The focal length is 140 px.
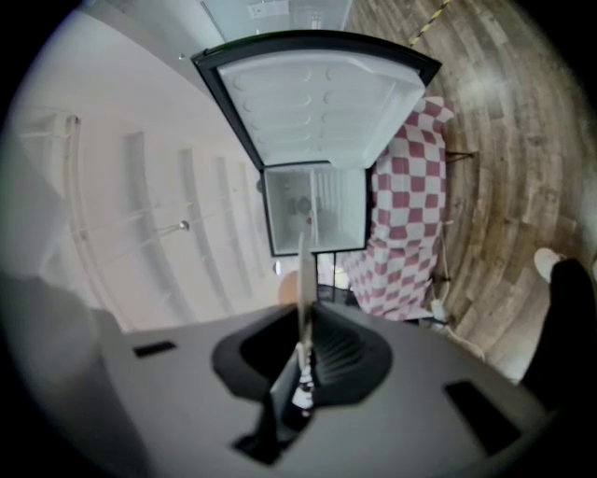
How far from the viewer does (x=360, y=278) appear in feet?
2.581

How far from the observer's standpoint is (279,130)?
1.065ft

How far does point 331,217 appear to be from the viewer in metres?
0.797

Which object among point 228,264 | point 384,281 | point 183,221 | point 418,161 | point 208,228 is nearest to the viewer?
point 418,161

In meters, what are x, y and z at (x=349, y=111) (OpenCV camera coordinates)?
(0.114, -0.301, 0.262)

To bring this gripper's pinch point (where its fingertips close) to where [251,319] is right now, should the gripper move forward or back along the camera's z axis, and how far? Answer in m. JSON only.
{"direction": "back", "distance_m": 0.032}

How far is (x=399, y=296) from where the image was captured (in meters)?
0.631

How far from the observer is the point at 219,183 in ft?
11.414

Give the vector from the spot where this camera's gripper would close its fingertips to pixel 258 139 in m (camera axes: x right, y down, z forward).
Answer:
(-0.117, -0.333, 0.242)

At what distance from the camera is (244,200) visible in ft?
12.549

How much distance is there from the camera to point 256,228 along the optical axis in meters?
3.920

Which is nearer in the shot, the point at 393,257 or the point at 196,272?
the point at 393,257

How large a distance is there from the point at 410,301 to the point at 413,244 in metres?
0.404

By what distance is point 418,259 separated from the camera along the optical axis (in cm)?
55.3

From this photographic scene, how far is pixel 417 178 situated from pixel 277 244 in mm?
657

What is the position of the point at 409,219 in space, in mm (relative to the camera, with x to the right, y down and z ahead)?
(442, -68, 489)

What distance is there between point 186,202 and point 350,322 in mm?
3872

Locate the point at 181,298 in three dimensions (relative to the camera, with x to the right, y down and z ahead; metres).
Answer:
(-2.484, 1.278, 2.224)

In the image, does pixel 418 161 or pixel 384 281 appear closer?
pixel 418 161

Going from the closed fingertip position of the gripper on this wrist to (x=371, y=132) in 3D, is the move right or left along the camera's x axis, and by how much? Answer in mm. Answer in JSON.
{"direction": "right", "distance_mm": 207}

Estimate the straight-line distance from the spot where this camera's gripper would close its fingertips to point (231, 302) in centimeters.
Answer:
477.8

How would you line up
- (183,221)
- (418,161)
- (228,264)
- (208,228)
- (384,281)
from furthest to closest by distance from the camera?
1. (228,264)
2. (208,228)
3. (183,221)
4. (384,281)
5. (418,161)

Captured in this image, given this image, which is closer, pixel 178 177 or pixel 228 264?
pixel 178 177

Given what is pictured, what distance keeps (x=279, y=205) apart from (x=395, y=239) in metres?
0.568

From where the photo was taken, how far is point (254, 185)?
12.160ft

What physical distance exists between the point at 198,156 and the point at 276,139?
4.004 metres

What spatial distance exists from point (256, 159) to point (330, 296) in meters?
1.116
